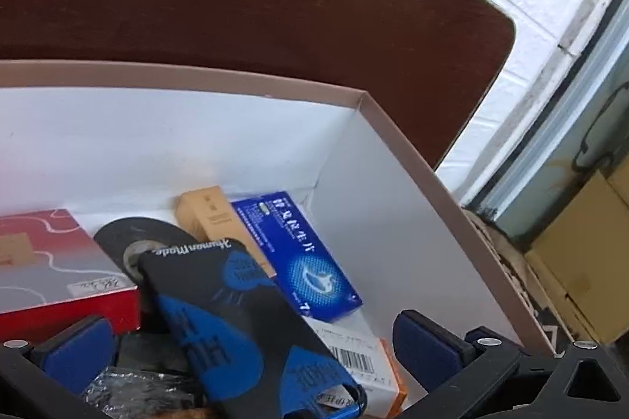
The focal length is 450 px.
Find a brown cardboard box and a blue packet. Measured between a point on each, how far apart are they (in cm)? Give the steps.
Brown cardboard box: pixel (599, 251), depth ~ 84.7 cm
Blue packet: pixel (311, 278), depth ~ 30.0 cm
Gap across the image ~ 80.2 cm
Depth gap = 84.7 - 30.0 = 54.7 cm
Total distance = sqrt(gap across the image**2 + depth gap**2) = sqrt(80.2**2 + 54.7**2) = 97.1 cm
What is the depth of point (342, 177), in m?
0.330
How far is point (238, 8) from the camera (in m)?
0.229
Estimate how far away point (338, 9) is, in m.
0.256
